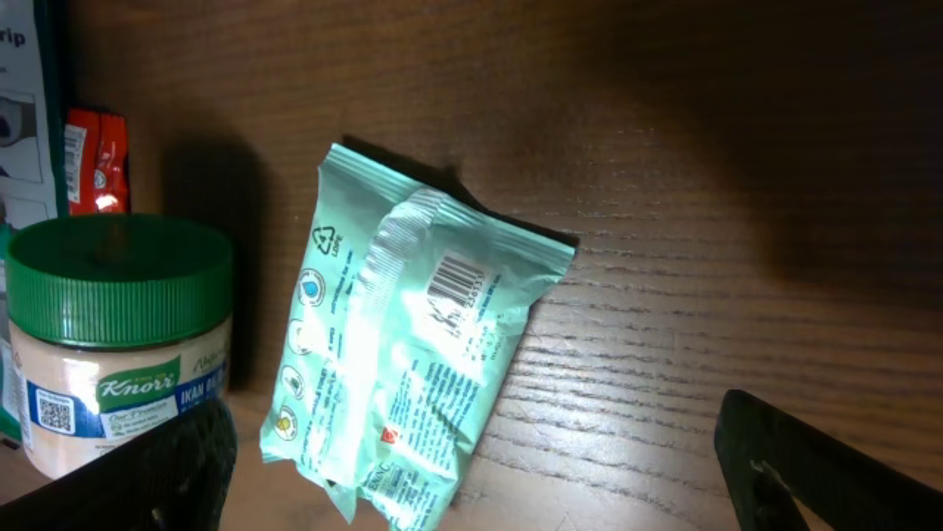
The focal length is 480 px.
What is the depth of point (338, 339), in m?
0.16
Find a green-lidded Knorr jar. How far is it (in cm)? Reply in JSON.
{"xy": [120, 279], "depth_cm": 14.5}
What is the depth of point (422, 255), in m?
0.14
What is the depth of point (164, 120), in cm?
19.2
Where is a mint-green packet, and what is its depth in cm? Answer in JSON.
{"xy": [423, 279], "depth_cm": 14.2}
